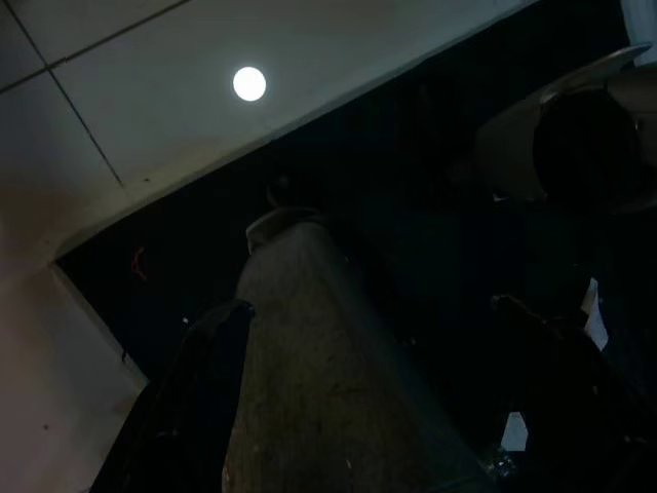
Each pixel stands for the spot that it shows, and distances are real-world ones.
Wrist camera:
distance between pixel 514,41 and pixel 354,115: 26.9 centimeters
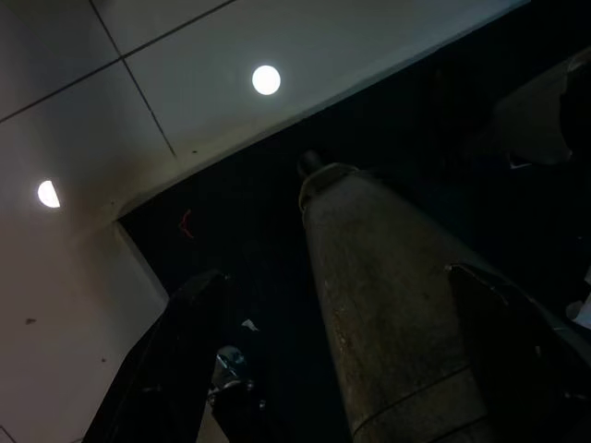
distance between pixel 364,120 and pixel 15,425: 94.3 centimeters
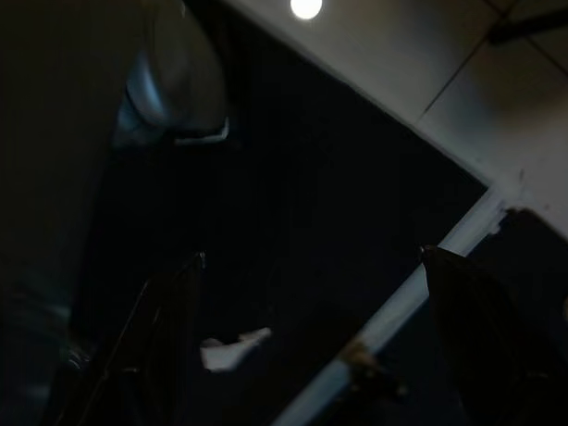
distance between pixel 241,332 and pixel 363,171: 35.3 centimeters
